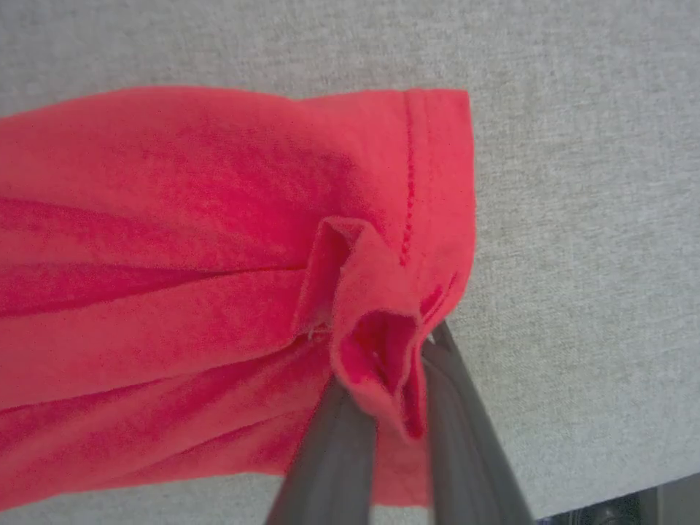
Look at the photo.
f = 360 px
I'd like the distance from the camera to the point at (506, 377). Reply in plain English. Answer: The distance from the camera to the point at (506, 377) is 123 mm.
Checking: how far is the point at (428, 84) from the point at (506, 377)? Reply in plain English. Answer: The point at (428, 84) and the point at (506, 377) sit about 101 mm from each other.
How far does the point at (393, 151) sit from the point at (283, 98)? Reply in plain English. Answer: The distance separating the point at (283, 98) and the point at (393, 151) is roughly 32 mm.
Tell me how far into the scene the point at (679, 294) sits, measured from the camera. Reply in plain English. Answer: From the lens, the point at (679, 294) is about 120 mm away.
Depth of the point at (393, 151) from the viewer? Reply in plain English. Answer: From where the picture was taken, the point at (393, 151) is about 99 mm away.
Find the distance between the point at (286, 285) and the camera. Reply in plain English. Answer: Measured from the camera, the point at (286, 285) is 106 mm away.
camera to the point at (283, 98) distance pls
Reply in plain English. Answer: The distance between the camera and the point at (283, 98) comes out to 96 mm.
